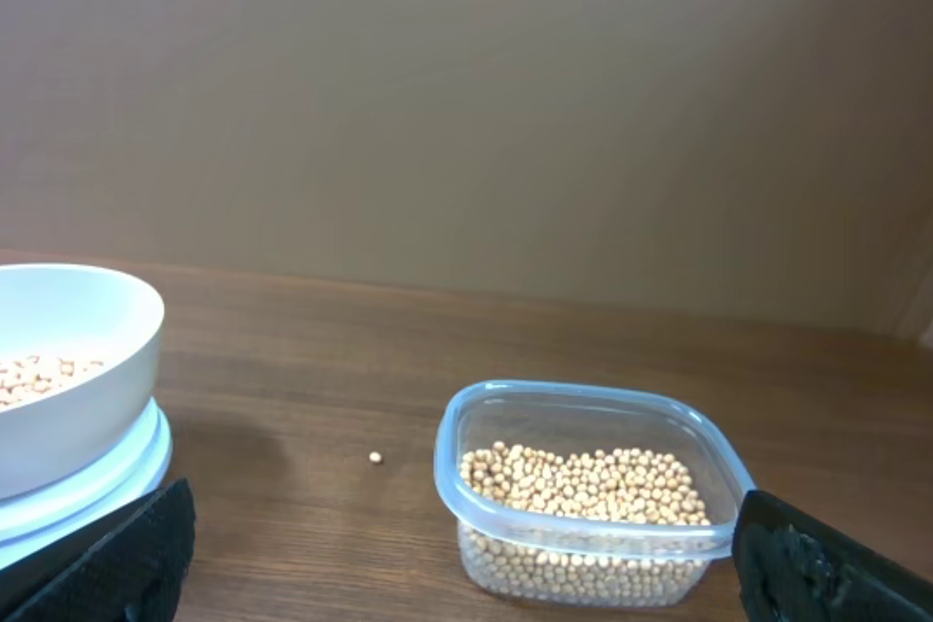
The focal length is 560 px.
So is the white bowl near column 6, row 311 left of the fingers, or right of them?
Left
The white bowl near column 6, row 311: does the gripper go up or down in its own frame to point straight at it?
Down
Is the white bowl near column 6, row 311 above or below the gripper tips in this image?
Above
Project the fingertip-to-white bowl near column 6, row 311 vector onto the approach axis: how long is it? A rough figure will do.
Approximately 0.24 metres
